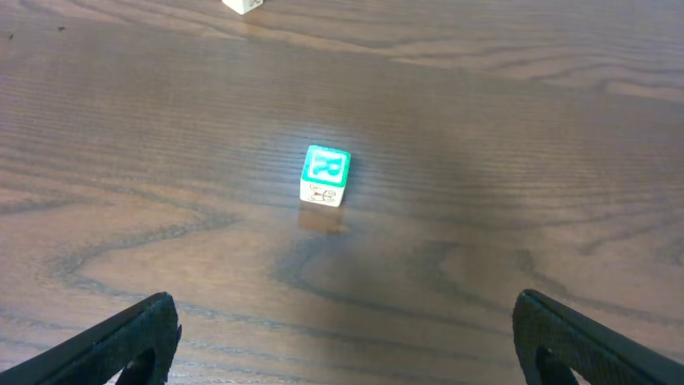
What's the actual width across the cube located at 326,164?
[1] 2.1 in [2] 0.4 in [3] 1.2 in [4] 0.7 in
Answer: 3
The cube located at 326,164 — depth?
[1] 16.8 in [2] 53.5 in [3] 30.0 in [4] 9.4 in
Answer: 4
